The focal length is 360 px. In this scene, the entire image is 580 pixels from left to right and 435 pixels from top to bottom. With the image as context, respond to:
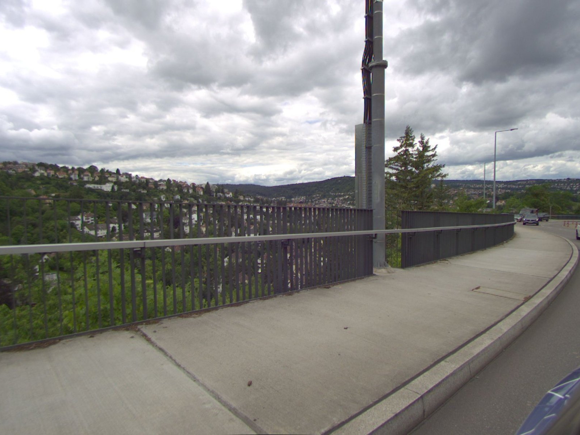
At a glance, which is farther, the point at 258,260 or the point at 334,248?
the point at 334,248

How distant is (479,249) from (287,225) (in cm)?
984

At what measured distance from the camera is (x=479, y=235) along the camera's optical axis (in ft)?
42.0

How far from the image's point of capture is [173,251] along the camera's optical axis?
167 inches

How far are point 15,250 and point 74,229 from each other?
50 cm

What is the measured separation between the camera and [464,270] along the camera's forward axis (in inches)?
329

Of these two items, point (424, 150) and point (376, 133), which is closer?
point (376, 133)

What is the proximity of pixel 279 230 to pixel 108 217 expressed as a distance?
8.23 feet

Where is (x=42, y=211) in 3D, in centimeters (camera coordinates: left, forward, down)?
(228, 320, -5)

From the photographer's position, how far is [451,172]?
109 ft

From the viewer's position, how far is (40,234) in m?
3.23

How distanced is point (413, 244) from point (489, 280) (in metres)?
1.76

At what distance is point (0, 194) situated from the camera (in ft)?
9.69

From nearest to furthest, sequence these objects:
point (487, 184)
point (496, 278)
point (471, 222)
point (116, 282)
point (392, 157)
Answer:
point (496, 278), point (471, 222), point (116, 282), point (392, 157), point (487, 184)

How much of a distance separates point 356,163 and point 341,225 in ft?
6.77

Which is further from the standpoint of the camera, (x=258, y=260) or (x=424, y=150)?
(x=424, y=150)

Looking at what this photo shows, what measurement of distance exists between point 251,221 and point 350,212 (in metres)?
2.36

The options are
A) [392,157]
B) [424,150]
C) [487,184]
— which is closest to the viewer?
[392,157]

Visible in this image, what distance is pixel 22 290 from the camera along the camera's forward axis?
11.1 meters

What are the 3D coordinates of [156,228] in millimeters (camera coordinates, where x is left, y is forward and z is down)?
(1463, 3869, 116)

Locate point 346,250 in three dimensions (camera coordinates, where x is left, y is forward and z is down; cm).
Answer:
(-102, 658, 57)

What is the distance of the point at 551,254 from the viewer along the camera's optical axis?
12463 millimetres

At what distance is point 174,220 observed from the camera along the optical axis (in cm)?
409
